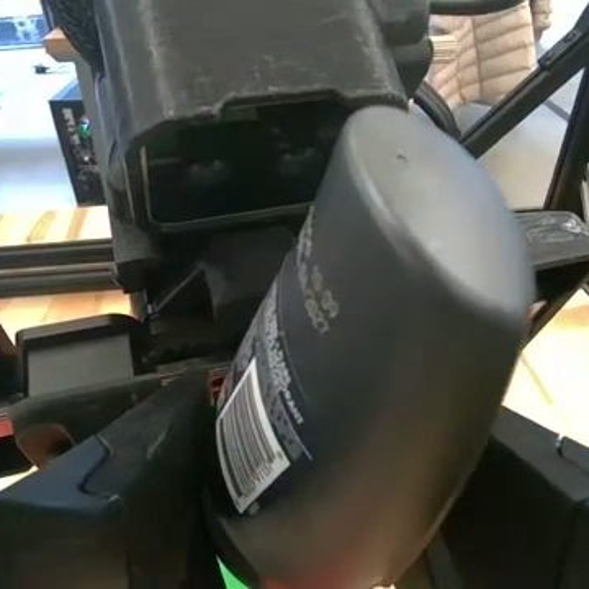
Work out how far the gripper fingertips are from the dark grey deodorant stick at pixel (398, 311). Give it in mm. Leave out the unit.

56

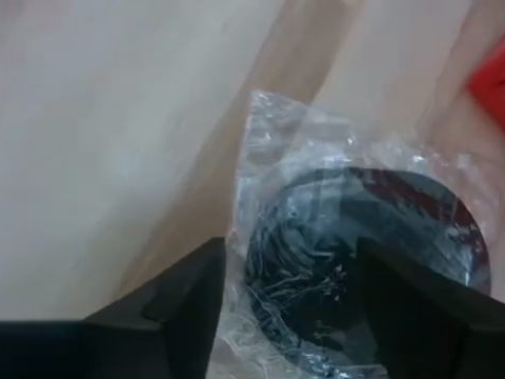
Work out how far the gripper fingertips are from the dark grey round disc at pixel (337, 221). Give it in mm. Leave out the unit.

24

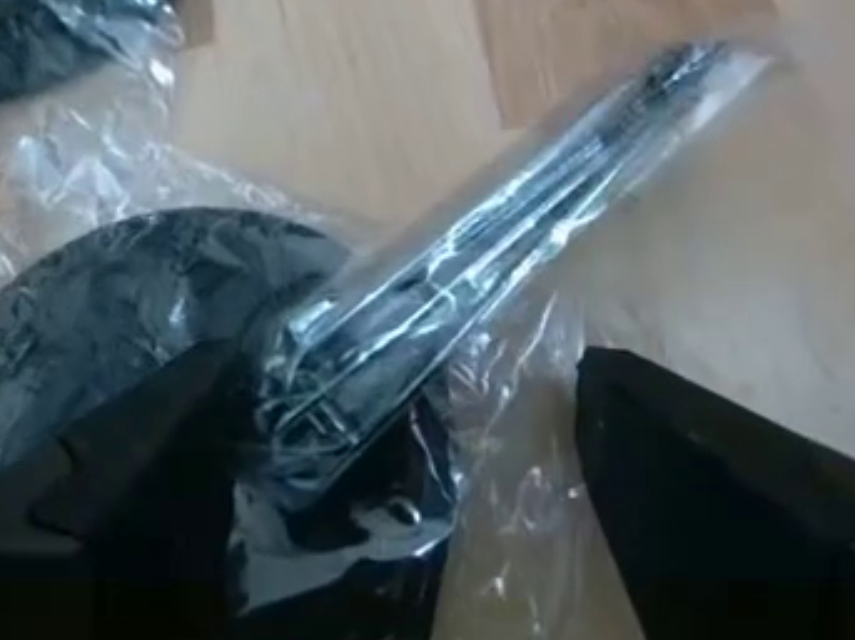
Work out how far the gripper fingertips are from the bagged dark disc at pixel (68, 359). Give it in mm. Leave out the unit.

45

